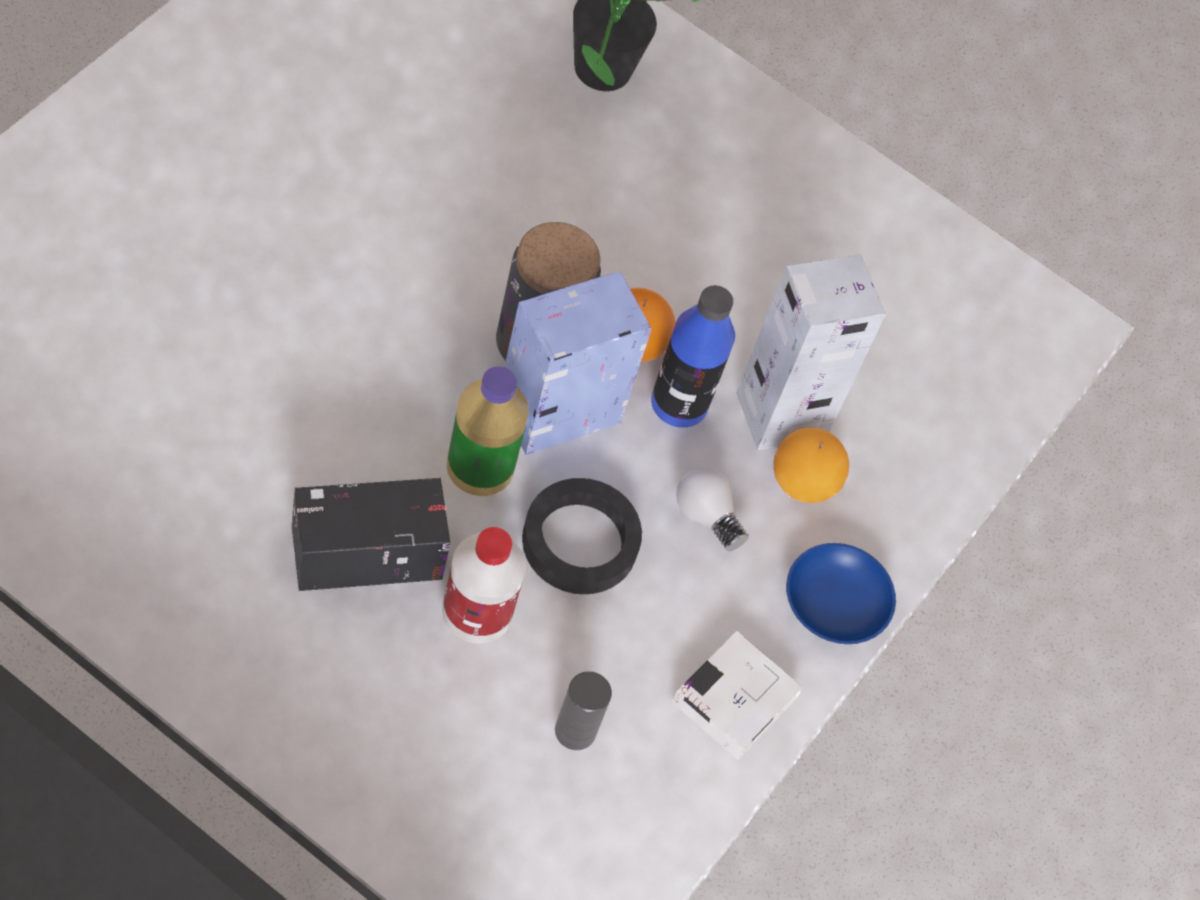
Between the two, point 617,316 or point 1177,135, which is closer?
point 617,316

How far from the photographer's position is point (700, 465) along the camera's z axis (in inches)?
83.12

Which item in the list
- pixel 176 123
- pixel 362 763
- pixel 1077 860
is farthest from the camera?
pixel 1077 860

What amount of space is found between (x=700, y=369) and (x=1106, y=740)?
1259 millimetres

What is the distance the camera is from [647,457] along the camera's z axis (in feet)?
6.91

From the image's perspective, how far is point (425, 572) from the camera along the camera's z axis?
199.0 centimetres

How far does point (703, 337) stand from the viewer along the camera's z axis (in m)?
2.01

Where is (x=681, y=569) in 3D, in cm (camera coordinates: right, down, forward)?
(7.4, 10.9, 205.3)

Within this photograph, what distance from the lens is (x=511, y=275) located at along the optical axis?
2038mm

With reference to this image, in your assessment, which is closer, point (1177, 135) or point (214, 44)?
point (214, 44)

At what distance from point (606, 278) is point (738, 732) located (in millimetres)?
414

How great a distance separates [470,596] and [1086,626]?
4.774ft

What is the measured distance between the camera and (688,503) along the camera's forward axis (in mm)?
2047

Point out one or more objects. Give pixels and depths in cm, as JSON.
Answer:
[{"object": "bowl", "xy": [841, 593], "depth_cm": 206.2}]

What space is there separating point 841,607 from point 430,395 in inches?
16.81

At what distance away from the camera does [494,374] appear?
1949 millimetres

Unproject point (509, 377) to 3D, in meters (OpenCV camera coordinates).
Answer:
(-0.078, -0.063, 1.950)

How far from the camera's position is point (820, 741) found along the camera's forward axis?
117.39 inches
